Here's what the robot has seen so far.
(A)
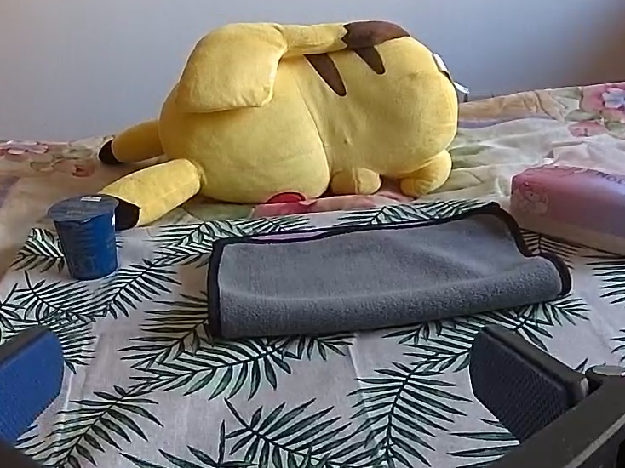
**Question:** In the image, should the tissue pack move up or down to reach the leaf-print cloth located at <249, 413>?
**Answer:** Down.

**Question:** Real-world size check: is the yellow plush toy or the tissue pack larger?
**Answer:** The yellow plush toy.

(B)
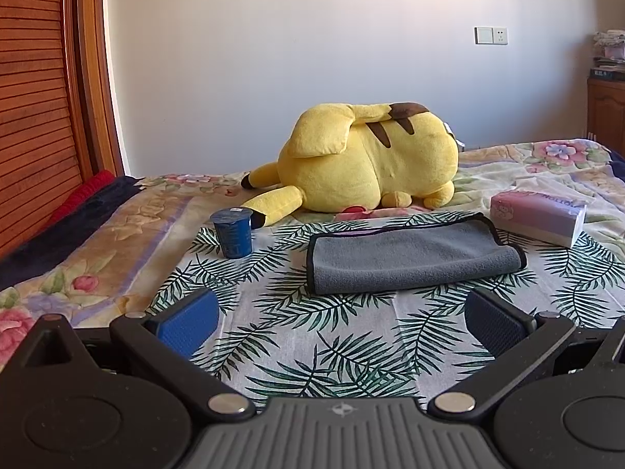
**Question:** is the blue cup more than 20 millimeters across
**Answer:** Yes.

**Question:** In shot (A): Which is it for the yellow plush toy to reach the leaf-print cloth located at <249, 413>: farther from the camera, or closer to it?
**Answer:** Closer.

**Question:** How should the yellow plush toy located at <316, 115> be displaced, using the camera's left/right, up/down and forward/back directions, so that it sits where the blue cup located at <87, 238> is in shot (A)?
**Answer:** Left by 227 millimeters / down by 136 millimeters / back by 216 millimeters.

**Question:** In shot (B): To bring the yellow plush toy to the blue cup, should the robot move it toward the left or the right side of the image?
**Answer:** Left.

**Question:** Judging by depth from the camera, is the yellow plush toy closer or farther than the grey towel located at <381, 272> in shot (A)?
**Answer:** Farther.

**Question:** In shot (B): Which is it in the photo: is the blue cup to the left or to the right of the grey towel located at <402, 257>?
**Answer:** Left.

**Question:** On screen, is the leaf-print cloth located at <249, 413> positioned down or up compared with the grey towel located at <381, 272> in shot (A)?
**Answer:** Down.

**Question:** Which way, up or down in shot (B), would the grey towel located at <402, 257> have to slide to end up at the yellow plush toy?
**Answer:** Up.

